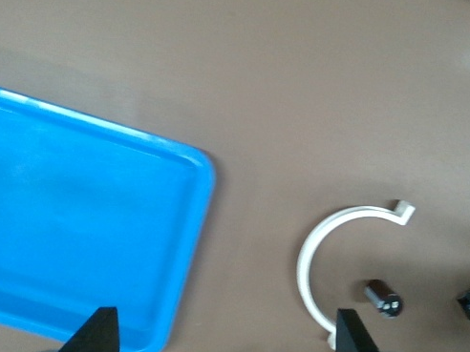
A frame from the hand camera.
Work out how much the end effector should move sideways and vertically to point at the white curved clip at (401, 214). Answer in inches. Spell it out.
right seven inches, up zero inches
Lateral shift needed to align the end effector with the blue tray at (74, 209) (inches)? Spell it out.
left eight inches
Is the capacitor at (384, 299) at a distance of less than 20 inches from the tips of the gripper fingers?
yes
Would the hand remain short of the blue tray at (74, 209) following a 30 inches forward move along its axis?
no
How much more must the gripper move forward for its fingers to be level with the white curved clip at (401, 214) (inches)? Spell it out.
eleven inches
